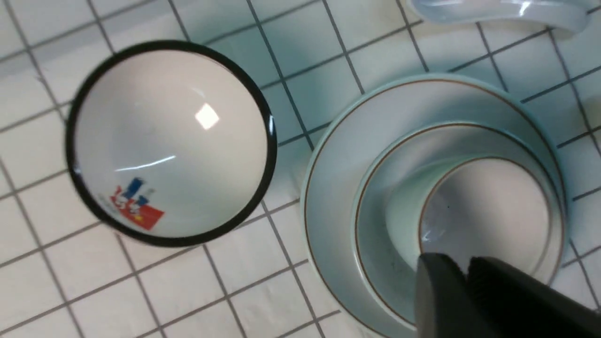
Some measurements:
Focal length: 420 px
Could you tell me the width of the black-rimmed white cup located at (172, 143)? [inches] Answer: Close to 4.4 in.
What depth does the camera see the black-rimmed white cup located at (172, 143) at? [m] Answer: Roughly 0.261 m.
